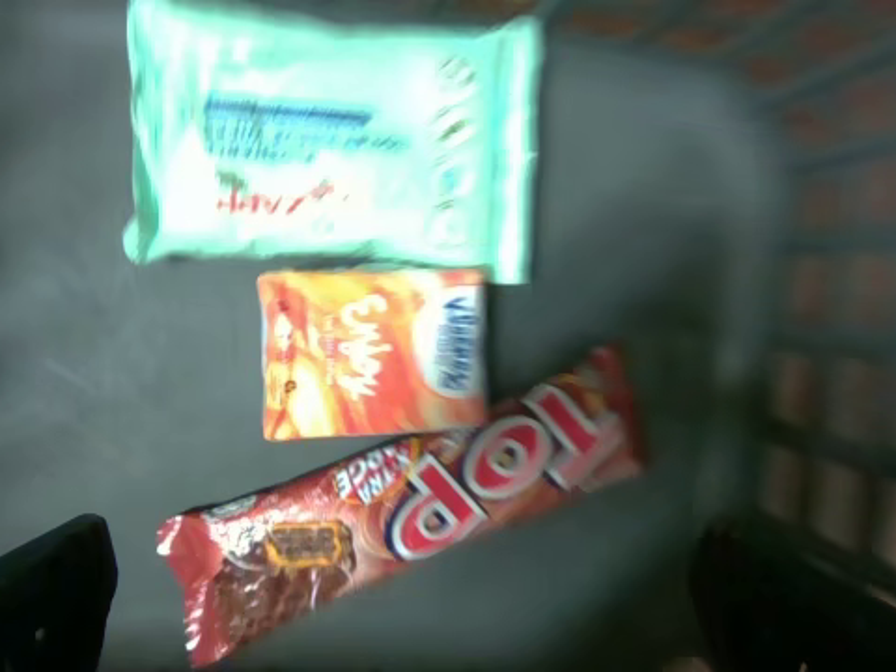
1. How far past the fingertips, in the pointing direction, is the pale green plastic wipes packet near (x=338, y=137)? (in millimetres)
126 mm
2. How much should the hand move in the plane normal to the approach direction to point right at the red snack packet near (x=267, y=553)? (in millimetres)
44 mm to the left, 85 mm down
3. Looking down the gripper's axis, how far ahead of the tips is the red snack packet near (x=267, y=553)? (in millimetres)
82 mm
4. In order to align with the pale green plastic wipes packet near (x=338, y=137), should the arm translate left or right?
Left
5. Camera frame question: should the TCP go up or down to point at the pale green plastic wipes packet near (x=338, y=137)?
Up
